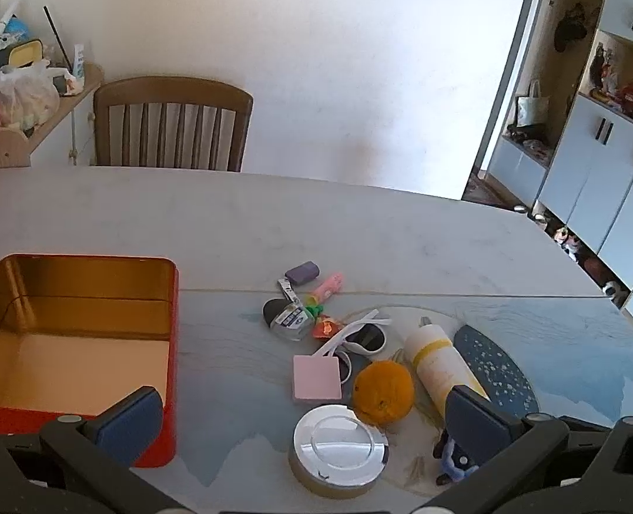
Give me the range from the camera to the spot at pixel [553, 100]. I need it in centimeters. Answer in a sentence. Answer: It's roughly 283.6 cm from the lens.
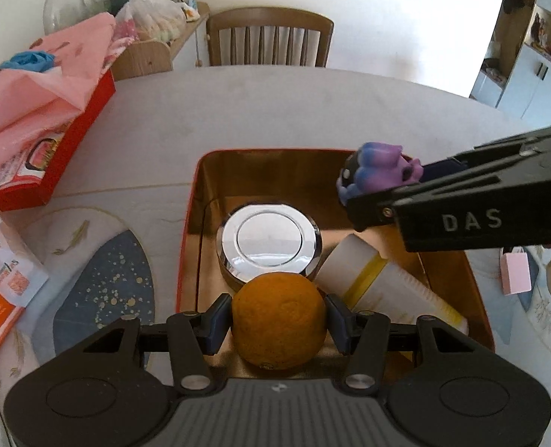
Give me the range from the camera to the spot at pixel [484, 344]. I need it in centimeters. Answer in a sentence. Answer: It's roughly 12.5 cm from the lens.
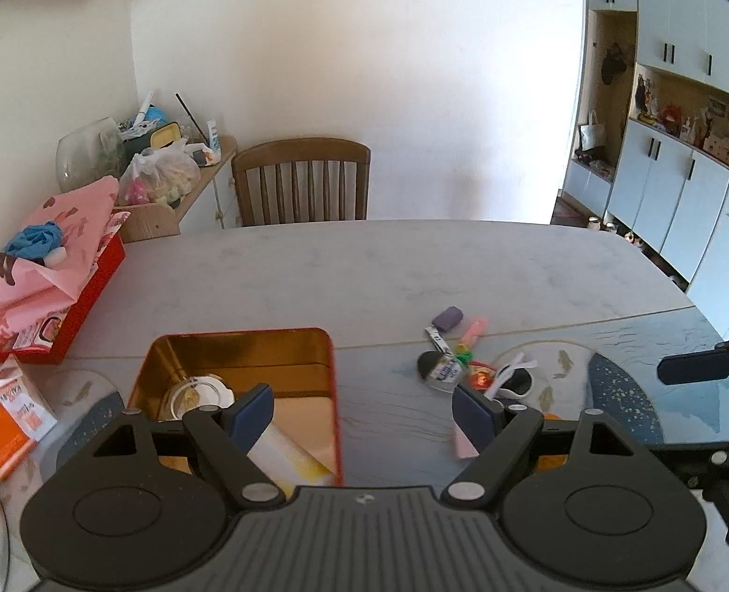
Give me the range from the camera to the spot at pixel [282, 62]. I need it in centimeters. Answer in a sentence. Answer: It's roughly 92.5 cm from the lens.
